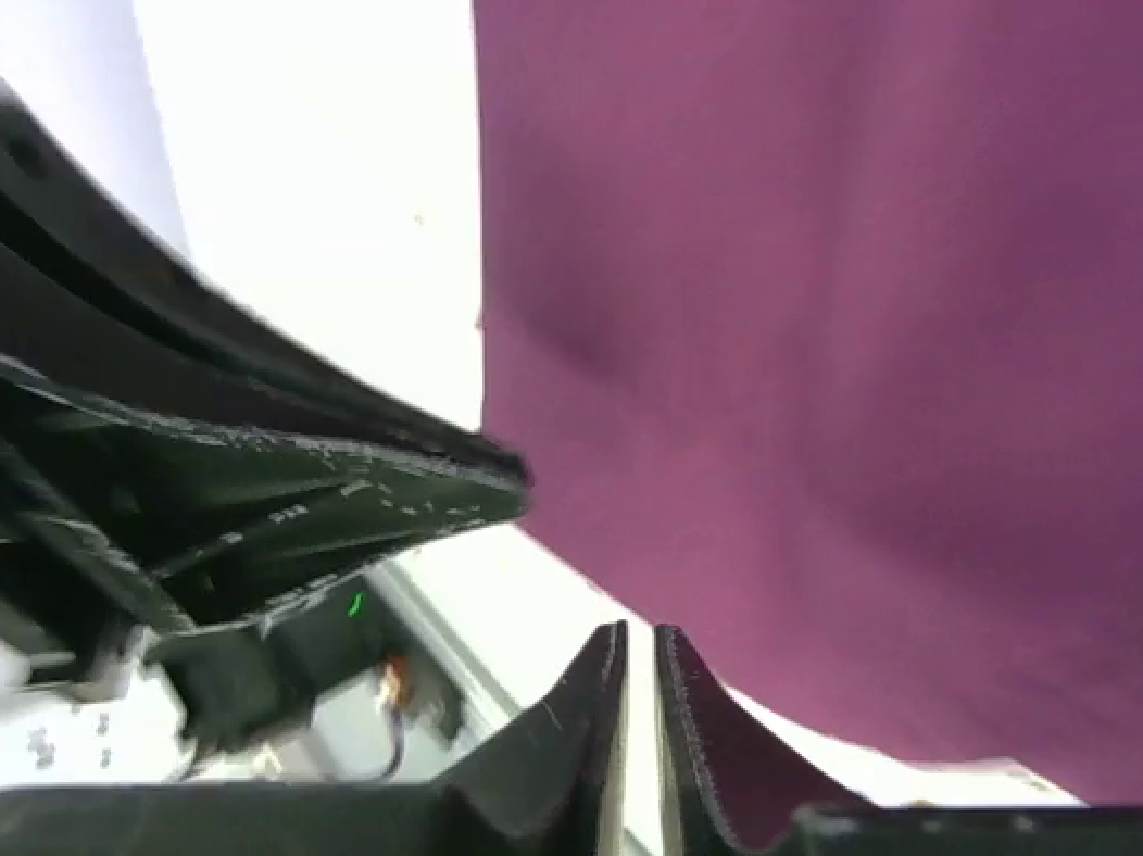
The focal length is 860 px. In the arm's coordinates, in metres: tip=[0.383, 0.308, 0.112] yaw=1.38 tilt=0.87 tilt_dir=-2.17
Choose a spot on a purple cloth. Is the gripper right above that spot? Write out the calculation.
Purple cloth: pixel (907, 316)
Spot straight below the gripper: (844, 517)
Gap right in the image: about 0.008 m
Gap up in the image: about 0.046 m
Image right, in the arm's axes = (cos(yaw), sin(yaw)) = (cos(1.38), sin(1.38)) = (0.190, 0.982)
Image up, in the arm's axes = (-sin(yaw), cos(yaw)) = (-0.982, 0.190)
Move = gap right * image right + gap up * image up = 0.008 * (0.190, 0.982) + 0.046 * (-0.982, 0.190) = (-0.044, 0.017) m
New position = tip + move = (0.383, 0.308) + (-0.044, 0.017) = (0.339, 0.325) m
Distance to move = sqrt((-0.044)^2 + 0.017^2) = 0.047 m
Lined up (within 0.02 m)? 0.047 >= 0.02, so no
